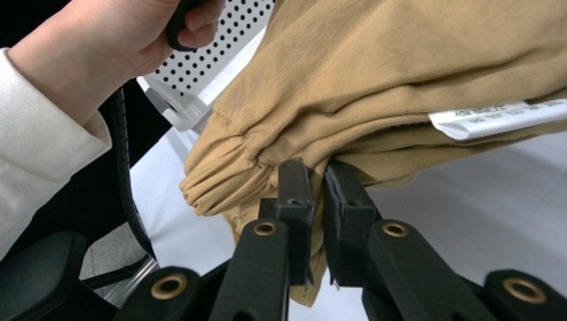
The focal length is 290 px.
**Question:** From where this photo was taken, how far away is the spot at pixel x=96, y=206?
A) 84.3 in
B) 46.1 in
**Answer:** B

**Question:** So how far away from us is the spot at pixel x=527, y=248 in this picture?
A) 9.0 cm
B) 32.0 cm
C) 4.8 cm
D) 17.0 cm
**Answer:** D

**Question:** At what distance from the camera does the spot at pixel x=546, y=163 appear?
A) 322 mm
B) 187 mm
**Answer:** B

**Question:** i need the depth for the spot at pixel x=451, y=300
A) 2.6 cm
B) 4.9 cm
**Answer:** B

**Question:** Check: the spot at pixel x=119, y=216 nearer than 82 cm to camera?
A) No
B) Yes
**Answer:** A

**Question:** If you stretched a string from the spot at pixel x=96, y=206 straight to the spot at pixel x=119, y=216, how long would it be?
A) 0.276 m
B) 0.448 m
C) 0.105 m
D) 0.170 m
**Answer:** C

